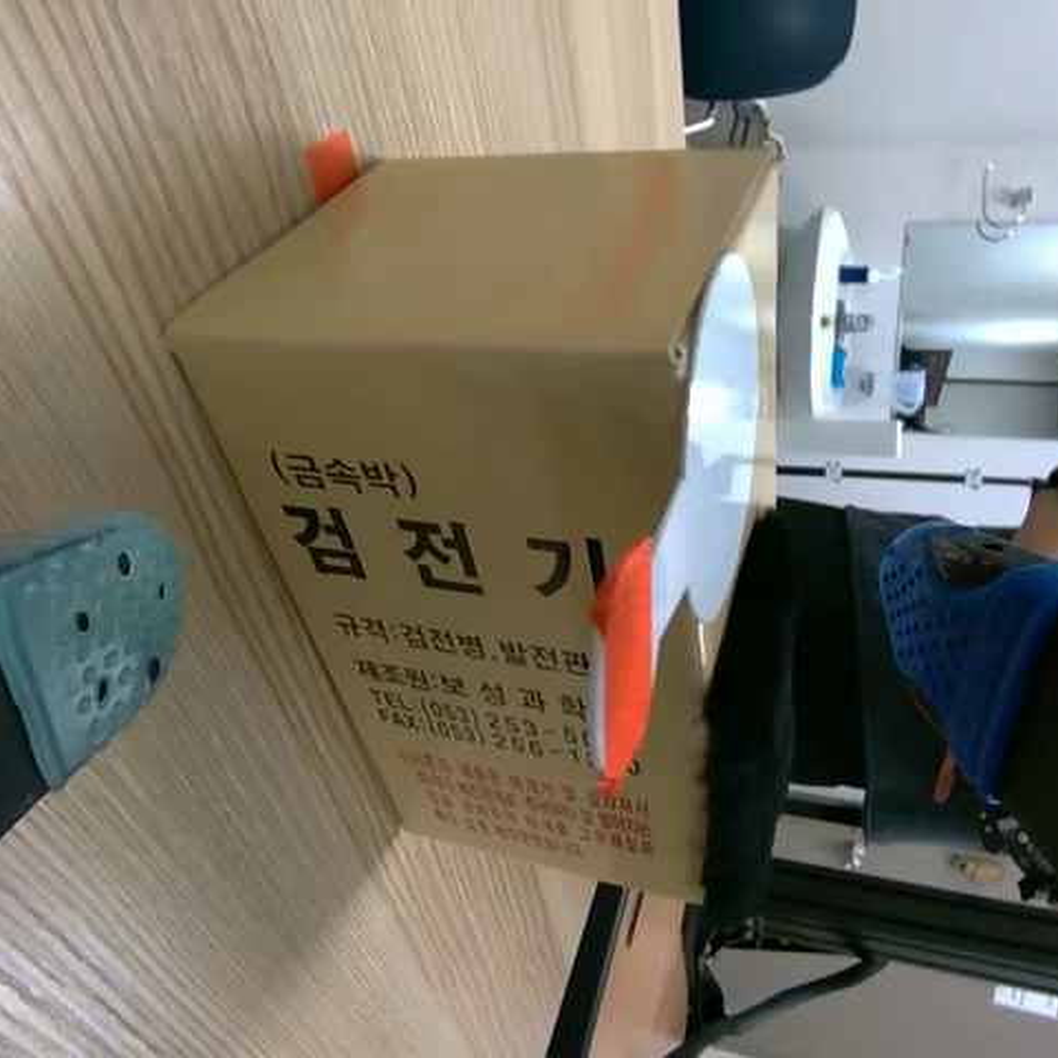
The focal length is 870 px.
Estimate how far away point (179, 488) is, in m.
0.17
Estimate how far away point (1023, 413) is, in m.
2.62
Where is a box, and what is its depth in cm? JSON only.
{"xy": [437, 380], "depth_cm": 14.9}
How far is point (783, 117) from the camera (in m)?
2.26
